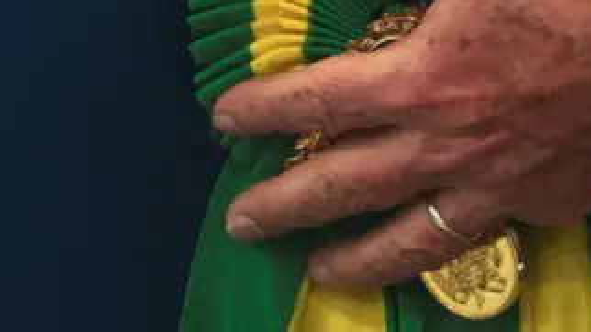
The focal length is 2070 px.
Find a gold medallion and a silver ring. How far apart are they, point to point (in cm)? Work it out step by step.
Gold medallion: at (479, 277), depth: about 75.6 cm
Silver ring: at (446, 226), depth: about 74.9 cm
Difference in the image plane: about 2.3 cm
Depth difference = 75.6 - 74.9 = 0.7 cm
Straight-line distance = sqrt(difference in the image plane^2 + depth difference^2) = sqrt(2.3^2 + 0.7^2) = 2.4 cm
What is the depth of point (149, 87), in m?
0.859
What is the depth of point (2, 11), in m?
0.825
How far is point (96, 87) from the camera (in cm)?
84.9
